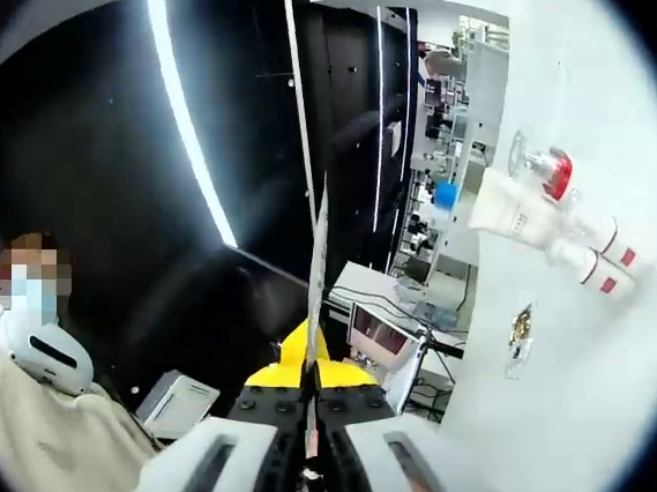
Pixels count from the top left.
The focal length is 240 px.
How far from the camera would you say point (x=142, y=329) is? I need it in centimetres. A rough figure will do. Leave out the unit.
171
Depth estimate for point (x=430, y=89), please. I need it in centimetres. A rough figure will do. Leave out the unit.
379
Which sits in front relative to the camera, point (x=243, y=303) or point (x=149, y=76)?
point (x=149, y=76)
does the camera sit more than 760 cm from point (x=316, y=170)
No
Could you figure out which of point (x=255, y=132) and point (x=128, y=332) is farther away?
point (x=255, y=132)
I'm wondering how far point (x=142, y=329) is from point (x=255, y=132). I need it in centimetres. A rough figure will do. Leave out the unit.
234
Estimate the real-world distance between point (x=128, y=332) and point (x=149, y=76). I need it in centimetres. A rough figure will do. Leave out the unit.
223
